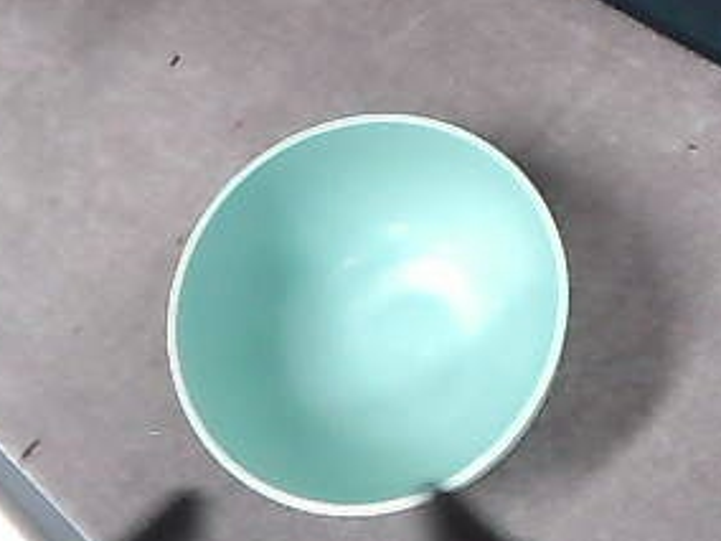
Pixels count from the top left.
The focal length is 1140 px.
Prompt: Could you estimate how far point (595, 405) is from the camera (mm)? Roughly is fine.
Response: 353 mm

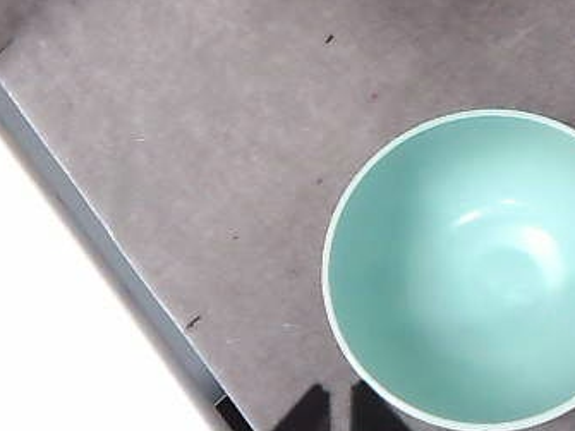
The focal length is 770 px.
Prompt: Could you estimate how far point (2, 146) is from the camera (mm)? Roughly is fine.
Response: 445 mm

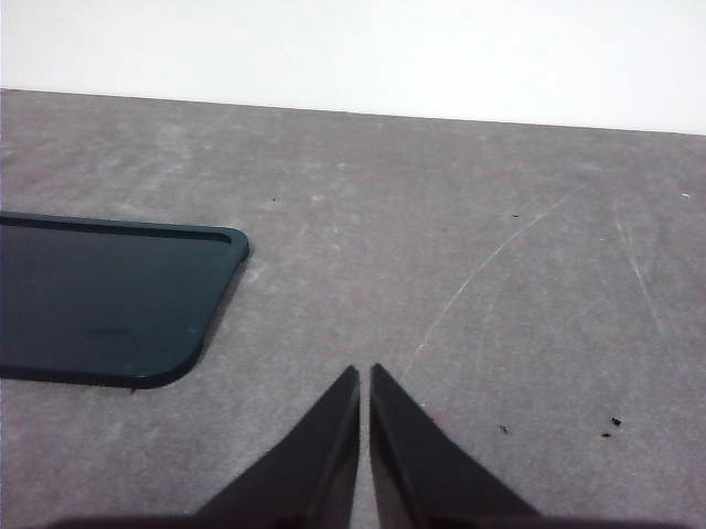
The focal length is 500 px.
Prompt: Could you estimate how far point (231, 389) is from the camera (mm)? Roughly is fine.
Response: 265 mm

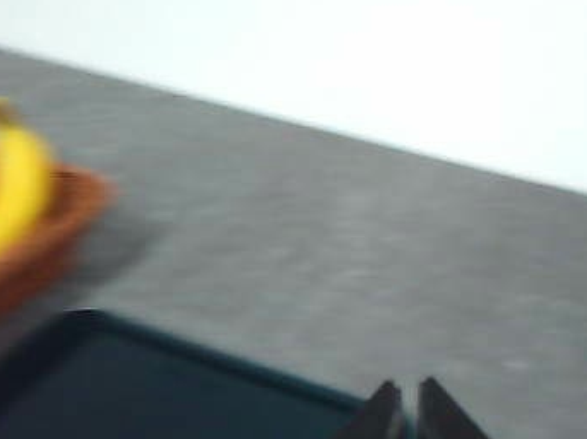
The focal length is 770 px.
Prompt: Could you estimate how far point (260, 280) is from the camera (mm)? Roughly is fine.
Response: 613 mm

